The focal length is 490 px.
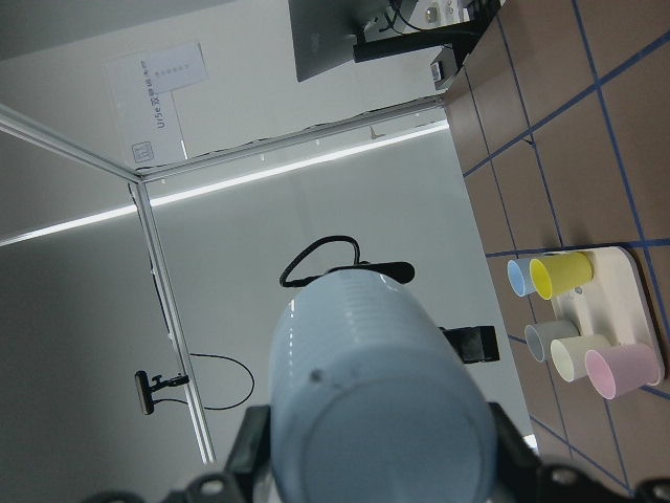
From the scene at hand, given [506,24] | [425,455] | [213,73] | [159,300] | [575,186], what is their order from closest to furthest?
[425,455], [575,186], [506,24], [159,300], [213,73]

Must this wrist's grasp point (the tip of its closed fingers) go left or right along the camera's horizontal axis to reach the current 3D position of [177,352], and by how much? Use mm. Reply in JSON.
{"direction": "left", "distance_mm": 466}

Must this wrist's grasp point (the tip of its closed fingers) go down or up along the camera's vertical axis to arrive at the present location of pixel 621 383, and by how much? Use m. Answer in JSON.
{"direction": "down", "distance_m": 0.135}

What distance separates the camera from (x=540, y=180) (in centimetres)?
95.3

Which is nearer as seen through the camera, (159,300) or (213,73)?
(159,300)

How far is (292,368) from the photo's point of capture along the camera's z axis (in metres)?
0.135

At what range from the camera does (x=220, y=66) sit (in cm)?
257.5

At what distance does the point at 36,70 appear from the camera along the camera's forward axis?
258.0cm

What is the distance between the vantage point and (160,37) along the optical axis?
2577 millimetres

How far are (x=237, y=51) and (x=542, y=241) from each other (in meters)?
2.103

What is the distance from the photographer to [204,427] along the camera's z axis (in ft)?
4.588

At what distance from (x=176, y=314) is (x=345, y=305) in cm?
133.6

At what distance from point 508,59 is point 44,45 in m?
2.598

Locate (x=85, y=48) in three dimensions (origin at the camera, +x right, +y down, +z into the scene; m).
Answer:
(-1.339, -1.078, 2.577)

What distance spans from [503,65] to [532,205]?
292 millimetres

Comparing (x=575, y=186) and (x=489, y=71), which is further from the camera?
(x=489, y=71)

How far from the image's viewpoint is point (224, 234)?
100.16 inches

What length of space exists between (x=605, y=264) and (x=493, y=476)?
0.788m

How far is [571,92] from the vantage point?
775 mm

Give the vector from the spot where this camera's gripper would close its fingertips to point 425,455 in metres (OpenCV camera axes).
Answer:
(0.010, -0.007, -0.039)

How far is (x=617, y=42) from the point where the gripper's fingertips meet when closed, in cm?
68.5

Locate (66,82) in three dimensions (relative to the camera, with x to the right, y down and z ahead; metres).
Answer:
(-1.439, -0.900, 2.579)

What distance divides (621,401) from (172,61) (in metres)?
2.542

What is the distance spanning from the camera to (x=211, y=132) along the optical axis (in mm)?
2580

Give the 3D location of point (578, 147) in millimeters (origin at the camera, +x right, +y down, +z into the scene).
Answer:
(394, -170, 795)

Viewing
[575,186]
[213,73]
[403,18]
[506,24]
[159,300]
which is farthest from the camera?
[213,73]

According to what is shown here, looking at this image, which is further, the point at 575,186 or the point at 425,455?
the point at 575,186
